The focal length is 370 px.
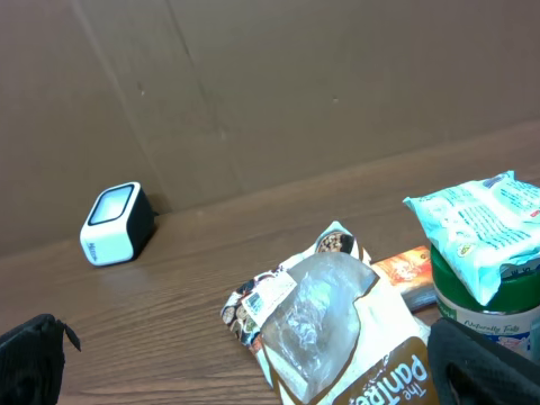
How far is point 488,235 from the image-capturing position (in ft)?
0.69

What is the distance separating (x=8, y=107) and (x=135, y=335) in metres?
0.51

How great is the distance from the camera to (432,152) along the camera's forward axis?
1.860 ft

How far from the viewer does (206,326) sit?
38.1 cm

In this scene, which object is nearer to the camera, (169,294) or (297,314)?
(297,314)

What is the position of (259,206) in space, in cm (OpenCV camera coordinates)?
(-1.8, 0.6, 59.4)

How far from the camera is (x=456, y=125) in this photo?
1.881ft

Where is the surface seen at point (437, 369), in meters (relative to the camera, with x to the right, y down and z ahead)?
(0.042, 0.042, 0.094)

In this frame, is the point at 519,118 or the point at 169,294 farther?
the point at 519,118

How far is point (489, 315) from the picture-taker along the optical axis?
20.6 cm

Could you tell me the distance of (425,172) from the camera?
0.52 metres

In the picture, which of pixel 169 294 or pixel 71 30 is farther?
pixel 71 30

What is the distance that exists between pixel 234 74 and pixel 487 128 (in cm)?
40.0

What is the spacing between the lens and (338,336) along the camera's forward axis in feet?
0.84

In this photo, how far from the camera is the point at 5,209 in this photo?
2.478 feet

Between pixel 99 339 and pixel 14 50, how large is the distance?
504mm

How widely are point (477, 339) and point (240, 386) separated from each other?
10.44 inches

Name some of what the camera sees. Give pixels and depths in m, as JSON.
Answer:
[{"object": "green can", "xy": [523, 295], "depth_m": 0.194}, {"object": "snack bag", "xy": [341, 321], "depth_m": 0.264}, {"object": "scanner", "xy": [116, 222], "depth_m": 0.555}]
